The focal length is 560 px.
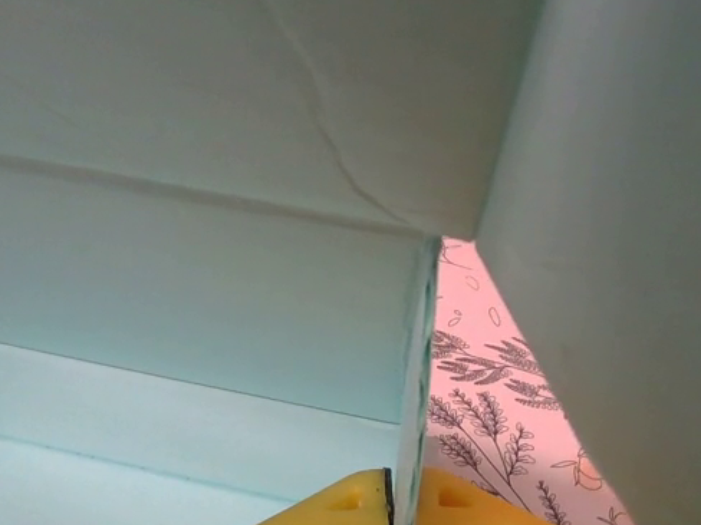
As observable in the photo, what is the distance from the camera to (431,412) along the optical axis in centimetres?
19.9

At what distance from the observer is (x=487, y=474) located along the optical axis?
0.178 metres

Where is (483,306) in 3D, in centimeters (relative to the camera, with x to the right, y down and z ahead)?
(6.0, 2.0, 25.0)

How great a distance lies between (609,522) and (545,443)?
0.032 metres

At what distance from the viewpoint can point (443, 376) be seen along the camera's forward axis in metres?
0.213

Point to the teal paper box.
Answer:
[213,162]

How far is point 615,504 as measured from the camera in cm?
17.0

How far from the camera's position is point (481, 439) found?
0.190 m

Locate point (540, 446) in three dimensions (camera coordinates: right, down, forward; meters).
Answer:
(0.066, 0.064, 0.188)

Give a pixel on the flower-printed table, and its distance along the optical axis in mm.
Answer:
(500, 377), 214 mm

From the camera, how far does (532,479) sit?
0.177m

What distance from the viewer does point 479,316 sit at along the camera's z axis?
0.244m

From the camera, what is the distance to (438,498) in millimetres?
79
